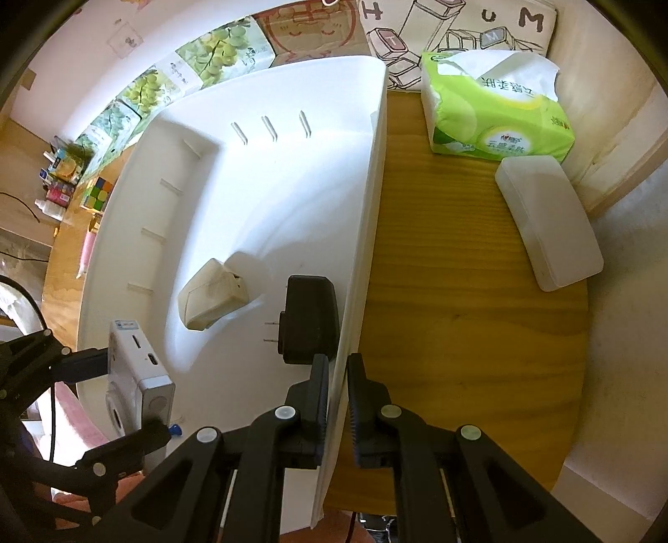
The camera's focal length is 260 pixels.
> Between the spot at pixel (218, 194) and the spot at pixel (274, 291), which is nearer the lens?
spot at pixel (274, 291)
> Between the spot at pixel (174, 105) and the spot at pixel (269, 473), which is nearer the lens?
spot at pixel (269, 473)
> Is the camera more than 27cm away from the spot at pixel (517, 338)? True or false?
False.
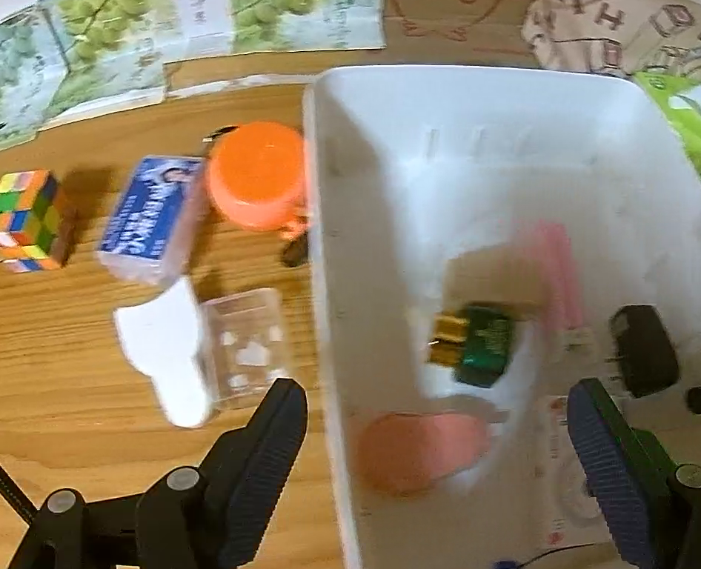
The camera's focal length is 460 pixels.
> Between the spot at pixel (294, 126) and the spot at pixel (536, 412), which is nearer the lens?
spot at pixel (536, 412)
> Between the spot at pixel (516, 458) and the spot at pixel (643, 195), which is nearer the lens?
spot at pixel (516, 458)
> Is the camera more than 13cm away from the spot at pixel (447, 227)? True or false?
True.
